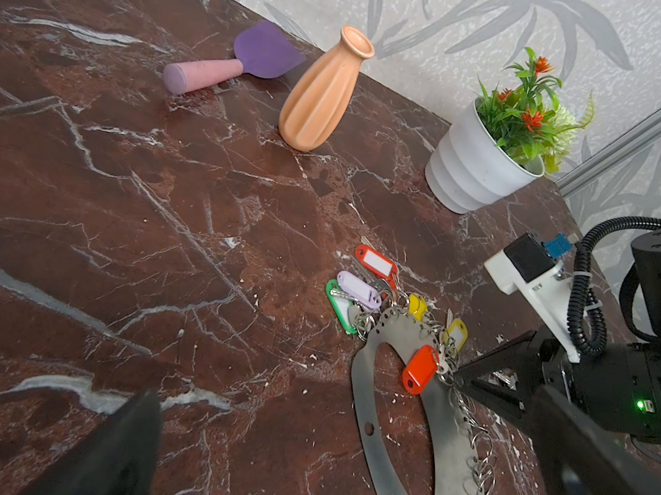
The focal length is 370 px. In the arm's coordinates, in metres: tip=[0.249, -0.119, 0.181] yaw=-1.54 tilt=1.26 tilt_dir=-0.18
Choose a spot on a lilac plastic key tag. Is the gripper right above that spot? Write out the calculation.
Lilac plastic key tag: at (352, 283)
Going straight down, the gripper lands at: (161, 494)
Error right in the image ≈ 0.121 m
Error up in the image ≈ 0.155 m
Image right, in the arm's axes = (cos(yaw), sin(yaw)) = (cos(-1.54), sin(-1.54)) = (0.031, -1.000)
Image up, in the arm's axes = (-sin(yaw), cos(yaw)) = (1.000, 0.031)
Move = error right × image right + error up × image up = 0.121 × (0.031, -1.000) + 0.155 × (1.000, 0.031) = (0.159, -0.116) m
New position = tip + move = (0.249, -0.119) + (0.159, -0.116) = (0.408, -0.235) m
Length of the move = √(0.159² + (-0.116)²) = 0.197 m
Lined up (within 0.02 m)? 0.197 ≥ 0.02, so no
